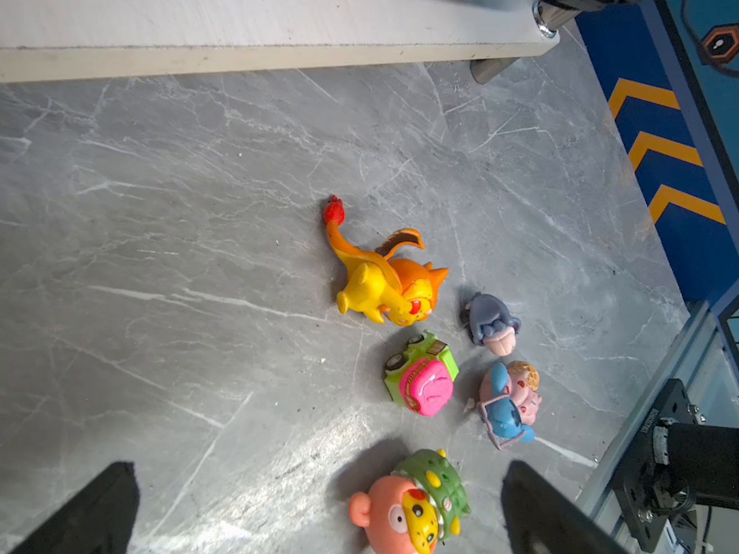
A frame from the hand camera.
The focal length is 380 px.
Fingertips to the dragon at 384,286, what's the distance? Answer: 13.0 centimetres.
